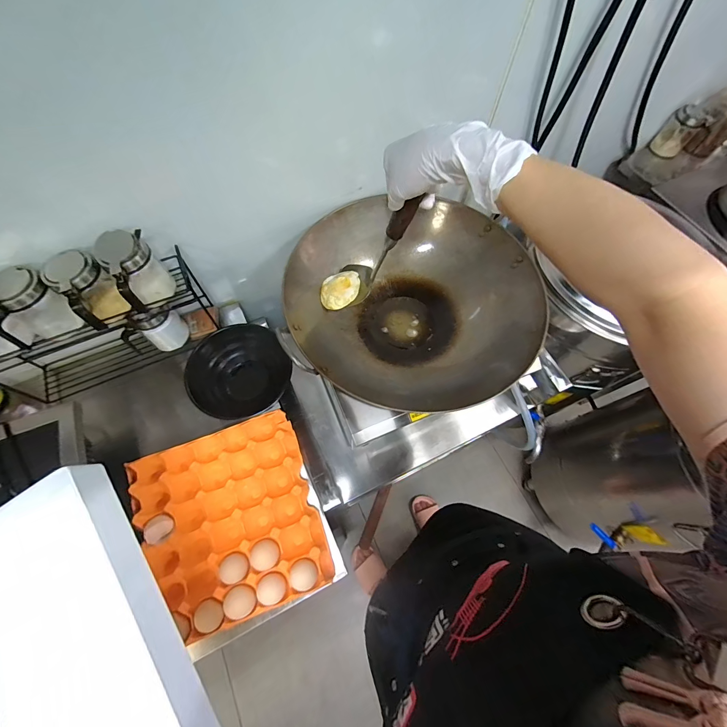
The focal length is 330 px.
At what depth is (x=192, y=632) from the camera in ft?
1.62

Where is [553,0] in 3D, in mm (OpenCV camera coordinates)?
(292, -558, 514)

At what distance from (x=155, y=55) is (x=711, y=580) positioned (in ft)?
3.53

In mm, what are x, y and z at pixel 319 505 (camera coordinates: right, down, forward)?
(-81, 262, 619)

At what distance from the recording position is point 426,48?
651 millimetres

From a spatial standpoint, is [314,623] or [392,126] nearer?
[392,126]

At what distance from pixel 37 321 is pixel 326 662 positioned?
1.30 meters

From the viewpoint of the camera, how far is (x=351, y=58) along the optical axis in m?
0.71

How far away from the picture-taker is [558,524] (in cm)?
116.5

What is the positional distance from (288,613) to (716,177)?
193.9 cm

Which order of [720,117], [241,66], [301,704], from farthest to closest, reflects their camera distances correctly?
[301,704], [720,117], [241,66]

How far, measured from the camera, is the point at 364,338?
2.268ft

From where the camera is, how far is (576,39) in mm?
597

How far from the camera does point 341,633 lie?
1170mm

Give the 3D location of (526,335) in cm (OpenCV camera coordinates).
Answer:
(28.8, -5.0, 59.4)

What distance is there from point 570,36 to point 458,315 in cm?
51.5

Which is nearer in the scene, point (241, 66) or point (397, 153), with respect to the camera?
point (397, 153)

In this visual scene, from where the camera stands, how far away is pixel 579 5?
56.0 centimetres

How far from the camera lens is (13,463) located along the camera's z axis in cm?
53.4

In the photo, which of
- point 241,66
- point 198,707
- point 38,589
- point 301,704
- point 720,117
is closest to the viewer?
point 198,707

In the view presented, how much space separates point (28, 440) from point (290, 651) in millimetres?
1078

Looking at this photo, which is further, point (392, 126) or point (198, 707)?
point (392, 126)

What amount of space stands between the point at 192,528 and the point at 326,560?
9.32 inches
